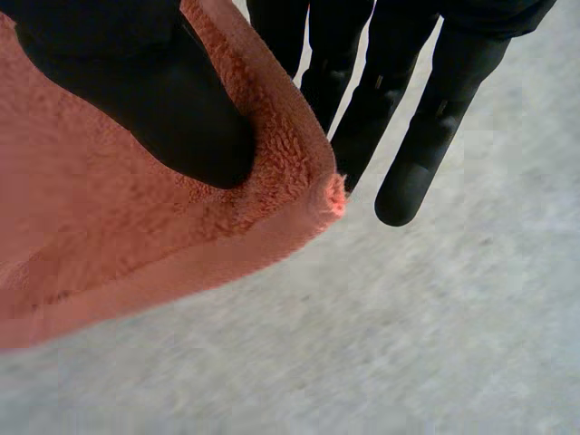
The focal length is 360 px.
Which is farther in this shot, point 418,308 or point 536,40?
point 536,40

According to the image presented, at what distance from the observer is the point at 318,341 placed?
56.3 cm

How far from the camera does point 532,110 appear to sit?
0.734m

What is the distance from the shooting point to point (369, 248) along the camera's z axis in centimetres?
60.0

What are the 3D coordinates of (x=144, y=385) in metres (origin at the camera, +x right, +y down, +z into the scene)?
(-0.195, 0.235, 0.486)

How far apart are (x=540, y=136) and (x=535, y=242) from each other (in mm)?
222

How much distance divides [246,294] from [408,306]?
284 millimetres

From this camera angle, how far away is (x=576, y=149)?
2.513 ft

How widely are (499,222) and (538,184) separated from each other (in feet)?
0.440

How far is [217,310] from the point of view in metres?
0.521

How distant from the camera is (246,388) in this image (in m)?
0.526

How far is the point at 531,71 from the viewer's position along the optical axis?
2.431ft

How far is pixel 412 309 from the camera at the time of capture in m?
0.617

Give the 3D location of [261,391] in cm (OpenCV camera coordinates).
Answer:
(-3.8, 26.5, 53.2)

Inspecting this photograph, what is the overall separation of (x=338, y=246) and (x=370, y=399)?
0.844 feet

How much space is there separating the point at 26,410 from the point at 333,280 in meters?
0.447

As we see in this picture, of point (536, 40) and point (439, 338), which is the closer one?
point (439, 338)

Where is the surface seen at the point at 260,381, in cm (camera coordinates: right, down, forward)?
(-3.9, 24.9, 53.3)

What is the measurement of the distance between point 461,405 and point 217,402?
1.435 feet

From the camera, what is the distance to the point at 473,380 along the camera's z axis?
64.5 cm

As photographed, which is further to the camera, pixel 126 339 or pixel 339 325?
pixel 339 325

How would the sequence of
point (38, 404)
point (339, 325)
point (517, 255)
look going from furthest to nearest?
point (517, 255) → point (339, 325) → point (38, 404)

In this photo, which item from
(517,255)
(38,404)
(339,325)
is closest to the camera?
(38,404)
